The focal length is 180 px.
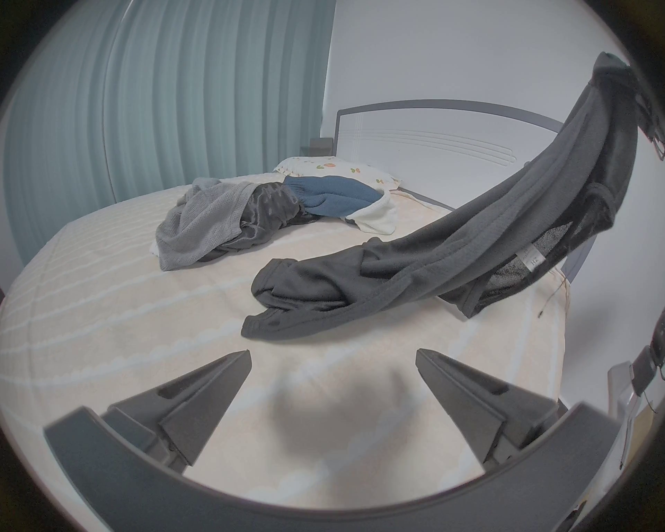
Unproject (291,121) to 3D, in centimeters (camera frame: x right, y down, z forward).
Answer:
(-32.8, -117.6, 120.1)

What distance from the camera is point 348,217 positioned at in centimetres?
39.4

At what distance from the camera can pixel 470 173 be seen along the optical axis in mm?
511

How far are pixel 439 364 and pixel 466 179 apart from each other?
74.1cm

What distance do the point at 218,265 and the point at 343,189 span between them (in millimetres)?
288

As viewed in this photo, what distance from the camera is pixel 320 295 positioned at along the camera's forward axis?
7.02 inches

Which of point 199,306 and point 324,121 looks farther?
point 324,121

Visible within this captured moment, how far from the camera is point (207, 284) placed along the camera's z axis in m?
0.219

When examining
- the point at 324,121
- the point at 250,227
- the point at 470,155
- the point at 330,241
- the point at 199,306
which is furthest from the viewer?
the point at 324,121

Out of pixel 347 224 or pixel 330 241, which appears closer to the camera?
pixel 330 241

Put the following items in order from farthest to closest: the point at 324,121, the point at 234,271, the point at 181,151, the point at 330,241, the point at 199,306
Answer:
the point at 324,121, the point at 181,151, the point at 330,241, the point at 234,271, the point at 199,306

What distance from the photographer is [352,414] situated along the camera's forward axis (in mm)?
118

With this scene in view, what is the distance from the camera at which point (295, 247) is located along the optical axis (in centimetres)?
31.9

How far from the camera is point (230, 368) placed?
71 millimetres

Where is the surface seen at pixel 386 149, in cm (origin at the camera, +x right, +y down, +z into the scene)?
(28.3, -59.8, 80.6)

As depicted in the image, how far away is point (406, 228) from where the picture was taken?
44.4cm

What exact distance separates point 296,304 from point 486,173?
0.734m

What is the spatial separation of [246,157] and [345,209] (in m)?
1.246

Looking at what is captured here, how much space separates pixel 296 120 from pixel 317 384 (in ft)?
5.622

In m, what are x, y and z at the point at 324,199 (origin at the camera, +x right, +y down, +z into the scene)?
(-0.014, -0.144, 0.377)

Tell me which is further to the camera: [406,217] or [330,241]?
[406,217]

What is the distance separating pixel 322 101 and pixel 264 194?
1507 mm

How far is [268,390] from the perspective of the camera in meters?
0.127
